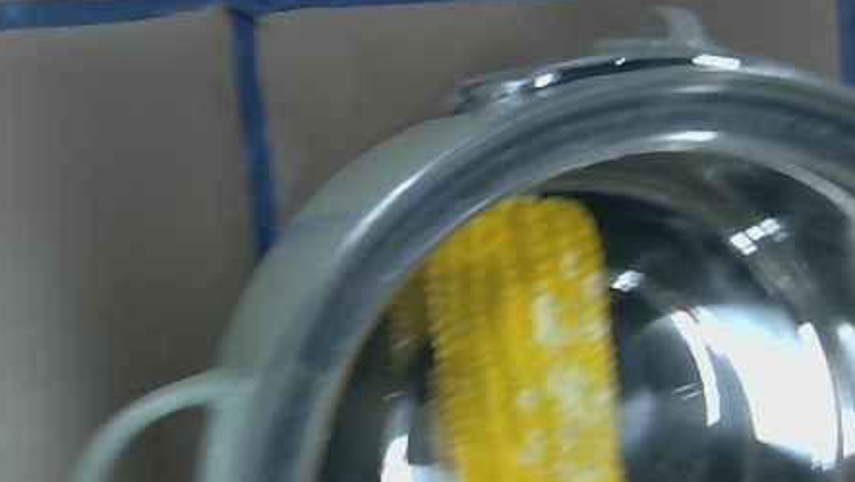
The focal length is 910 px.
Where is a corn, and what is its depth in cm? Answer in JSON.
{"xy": [513, 291], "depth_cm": 26.5}
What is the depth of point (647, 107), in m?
0.220
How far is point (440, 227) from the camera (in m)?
0.212
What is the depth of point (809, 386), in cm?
31.1
